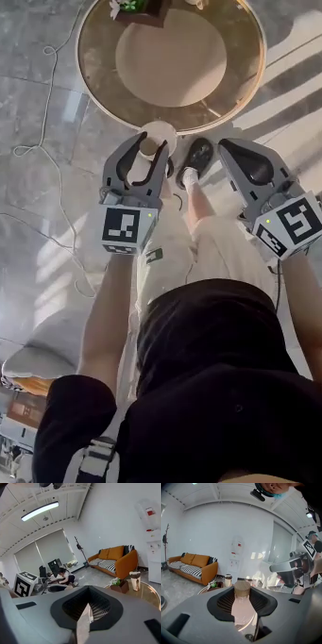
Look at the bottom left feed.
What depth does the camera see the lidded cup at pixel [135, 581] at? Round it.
34 centimetres
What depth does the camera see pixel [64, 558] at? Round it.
327 centimetres
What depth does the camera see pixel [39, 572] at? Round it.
311 centimetres
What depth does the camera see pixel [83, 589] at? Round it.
10 centimetres
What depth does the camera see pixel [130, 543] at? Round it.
102 centimetres
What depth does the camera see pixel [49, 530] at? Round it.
284 centimetres
